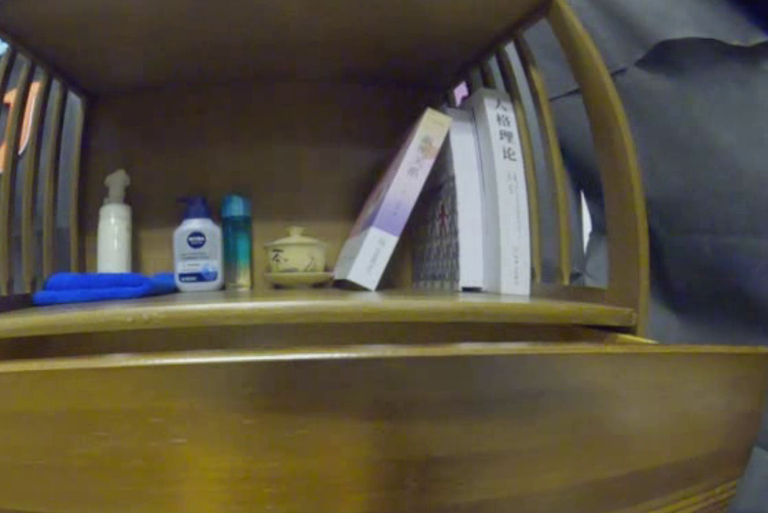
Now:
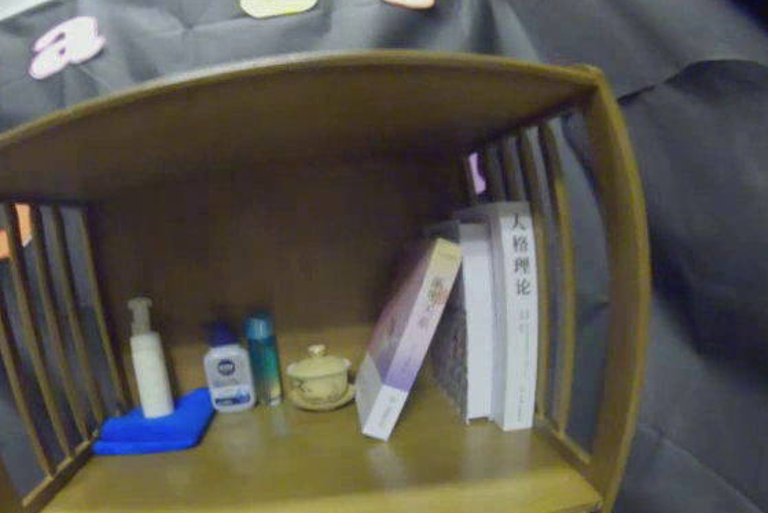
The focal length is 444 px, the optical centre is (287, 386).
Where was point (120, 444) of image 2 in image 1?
[65, 292]
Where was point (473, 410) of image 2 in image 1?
[465, 277]
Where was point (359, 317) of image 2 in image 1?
[342, 212]
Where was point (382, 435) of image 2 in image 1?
[368, 283]
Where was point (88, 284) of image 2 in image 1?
[71, 163]
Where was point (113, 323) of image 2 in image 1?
[85, 210]
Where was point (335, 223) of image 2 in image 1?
[325, 128]
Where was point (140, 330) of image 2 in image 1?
[112, 202]
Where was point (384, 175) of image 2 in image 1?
[374, 96]
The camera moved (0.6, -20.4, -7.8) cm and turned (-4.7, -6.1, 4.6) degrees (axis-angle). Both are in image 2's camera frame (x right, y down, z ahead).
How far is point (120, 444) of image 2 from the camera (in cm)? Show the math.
Match in image 1: (65, 292)
Lens distortion: too large to triangulate
Estimated depth ≈ 50.4 cm
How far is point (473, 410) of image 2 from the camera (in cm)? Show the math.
Match in image 1: (465, 277)
Lens distortion: too large to triangulate
Estimated depth ≈ 45.7 cm
